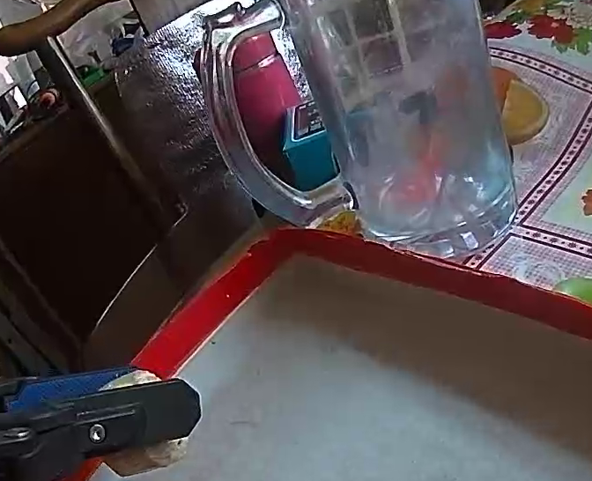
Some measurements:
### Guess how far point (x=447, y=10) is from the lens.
About 7.4in.

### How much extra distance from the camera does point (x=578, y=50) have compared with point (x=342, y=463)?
Something like 4.9in.

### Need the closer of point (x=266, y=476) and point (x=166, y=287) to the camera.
The closer one is point (x=266, y=476).

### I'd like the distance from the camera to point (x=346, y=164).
It's 9.5in away.

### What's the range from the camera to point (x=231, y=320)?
Depth: 9.9in.

